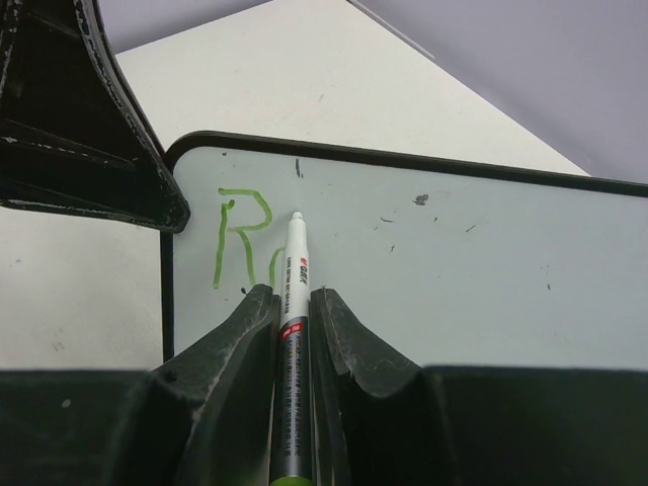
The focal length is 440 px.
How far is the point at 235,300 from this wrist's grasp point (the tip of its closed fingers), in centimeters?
7.7

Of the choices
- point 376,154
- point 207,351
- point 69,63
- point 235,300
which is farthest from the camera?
point 235,300

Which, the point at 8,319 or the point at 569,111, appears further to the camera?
the point at 569,111

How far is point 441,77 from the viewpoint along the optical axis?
1.982 ft

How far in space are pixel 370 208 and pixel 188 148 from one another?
0.082 meters

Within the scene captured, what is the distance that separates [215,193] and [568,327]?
7.96 inches

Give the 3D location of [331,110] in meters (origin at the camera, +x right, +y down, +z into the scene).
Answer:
(0.008, -0.157, 0.522)

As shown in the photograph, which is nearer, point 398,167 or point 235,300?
point 398,167

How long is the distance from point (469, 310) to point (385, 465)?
0.203 metres

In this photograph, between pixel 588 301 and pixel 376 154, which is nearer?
pixel 376 154

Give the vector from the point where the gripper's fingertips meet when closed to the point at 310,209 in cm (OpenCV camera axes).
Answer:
(0.4, -3.3, 4.7)

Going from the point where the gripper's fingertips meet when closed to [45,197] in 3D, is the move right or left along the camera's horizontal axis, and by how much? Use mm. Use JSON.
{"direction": "left", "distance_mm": 91}

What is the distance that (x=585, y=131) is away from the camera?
545 millimetres

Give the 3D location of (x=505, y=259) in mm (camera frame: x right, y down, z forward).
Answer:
(89, 8, 220)

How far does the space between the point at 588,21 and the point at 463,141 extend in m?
0.175

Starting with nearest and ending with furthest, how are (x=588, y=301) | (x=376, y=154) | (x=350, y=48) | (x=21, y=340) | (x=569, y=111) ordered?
1. (x=376, y=154)
2. (x=588, y=301)
3. (x=21, y=340)
4. (x=569, y=111)
5. (x=350, y=48)

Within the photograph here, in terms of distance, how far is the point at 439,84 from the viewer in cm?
59.4

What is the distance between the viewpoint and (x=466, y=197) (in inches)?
7.94

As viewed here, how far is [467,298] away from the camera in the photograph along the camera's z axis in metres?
0.231

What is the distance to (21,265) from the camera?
1.133 ft

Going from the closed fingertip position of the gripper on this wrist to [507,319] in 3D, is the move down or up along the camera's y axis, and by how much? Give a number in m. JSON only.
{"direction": "down", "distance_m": 0.023}

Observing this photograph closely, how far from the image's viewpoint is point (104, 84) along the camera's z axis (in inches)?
5.67

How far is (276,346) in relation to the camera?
122 mm

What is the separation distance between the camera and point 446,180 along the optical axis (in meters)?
0.197

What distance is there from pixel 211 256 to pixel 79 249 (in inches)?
8.80

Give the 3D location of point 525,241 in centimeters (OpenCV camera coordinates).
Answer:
(9.7, -0.1, 21.6)

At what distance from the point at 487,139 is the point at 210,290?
1.473ft
